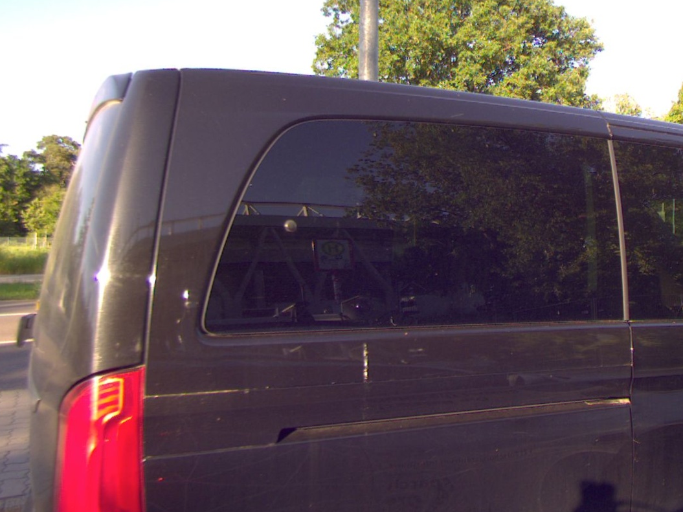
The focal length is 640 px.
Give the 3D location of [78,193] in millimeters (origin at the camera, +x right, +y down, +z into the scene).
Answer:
(-483, -113, 1265)

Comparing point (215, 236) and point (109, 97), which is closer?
point (109, 97)

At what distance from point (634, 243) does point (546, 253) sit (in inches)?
10.9

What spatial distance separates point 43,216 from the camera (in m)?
1.24

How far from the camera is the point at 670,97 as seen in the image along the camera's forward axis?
7405 centimetres

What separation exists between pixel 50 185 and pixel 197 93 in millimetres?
350

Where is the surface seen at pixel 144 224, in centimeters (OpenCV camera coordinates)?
(-37, -6, 128)

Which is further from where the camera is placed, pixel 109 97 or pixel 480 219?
pixel 480 219

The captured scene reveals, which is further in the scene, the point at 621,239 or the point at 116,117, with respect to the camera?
the point at 621,239

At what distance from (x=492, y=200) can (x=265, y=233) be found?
0.65 m

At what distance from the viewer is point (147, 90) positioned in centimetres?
135

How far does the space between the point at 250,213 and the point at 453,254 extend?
594 mm

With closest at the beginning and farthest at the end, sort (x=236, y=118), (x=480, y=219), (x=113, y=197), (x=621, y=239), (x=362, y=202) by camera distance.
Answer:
(x=113, y=197)
(x=236, y=118)
(x=362, y=202)
(x=480, y=219)
(x=621, y=239)

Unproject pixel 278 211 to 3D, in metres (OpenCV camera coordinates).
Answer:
(-0.13, -0.09, 1.42)

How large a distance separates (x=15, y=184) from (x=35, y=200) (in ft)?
0.14

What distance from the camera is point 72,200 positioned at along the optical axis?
4.13 feet

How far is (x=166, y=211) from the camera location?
4.75 ft

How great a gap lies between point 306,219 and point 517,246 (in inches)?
22.9

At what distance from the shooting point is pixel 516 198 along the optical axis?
1667mm

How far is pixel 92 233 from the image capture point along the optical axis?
1255mm

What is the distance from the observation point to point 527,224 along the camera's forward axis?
1.68 metres

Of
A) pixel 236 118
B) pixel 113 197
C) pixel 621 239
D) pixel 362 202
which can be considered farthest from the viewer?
pixel 621 239

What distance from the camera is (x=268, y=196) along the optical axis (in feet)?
4.66
